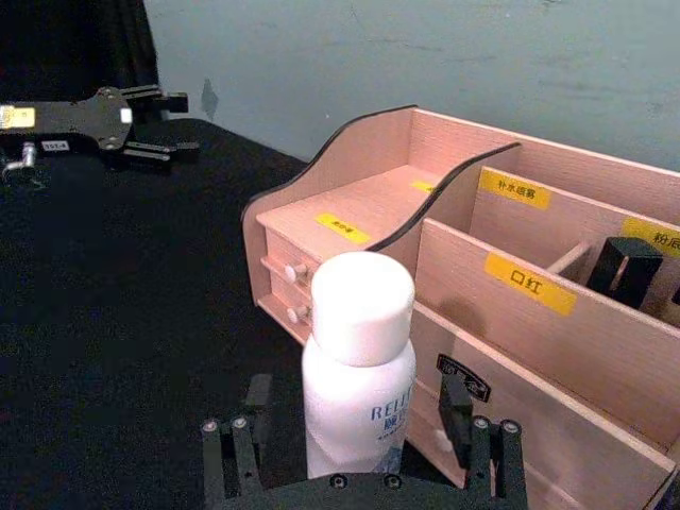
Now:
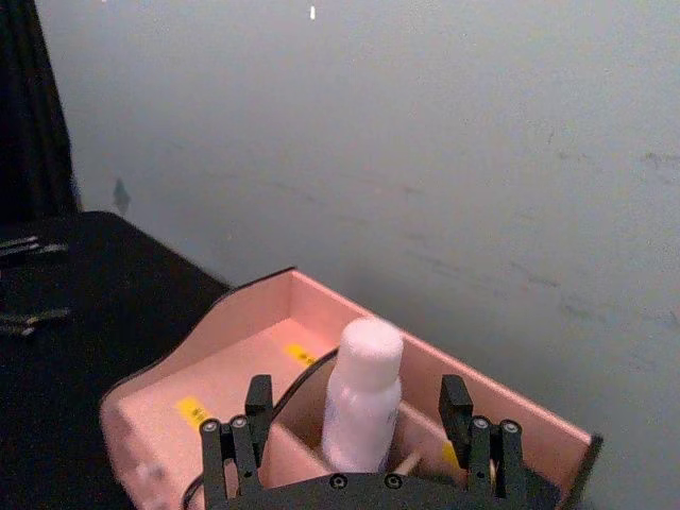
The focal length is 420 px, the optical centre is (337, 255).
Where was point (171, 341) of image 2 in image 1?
hidden
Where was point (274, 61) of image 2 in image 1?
out of view
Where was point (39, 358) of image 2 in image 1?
[160, 221]
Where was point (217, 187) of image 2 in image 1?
[313, 61]
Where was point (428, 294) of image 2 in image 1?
[564, 128]
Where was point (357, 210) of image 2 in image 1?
[480, 46]
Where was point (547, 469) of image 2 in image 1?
out of view
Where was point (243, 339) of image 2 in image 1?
[365, 178]
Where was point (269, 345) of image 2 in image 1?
[393, 183]
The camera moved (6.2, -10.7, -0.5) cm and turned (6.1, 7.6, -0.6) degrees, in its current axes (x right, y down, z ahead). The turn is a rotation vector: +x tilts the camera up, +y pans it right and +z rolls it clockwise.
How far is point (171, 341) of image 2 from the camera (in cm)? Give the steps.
Match in image 1: hidden, so can't triangulate
Depth: about 50.7 cm
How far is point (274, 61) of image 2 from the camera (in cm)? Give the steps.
Match in image 1: out of view, so can't triangulate
Depth: about 44.1 cm
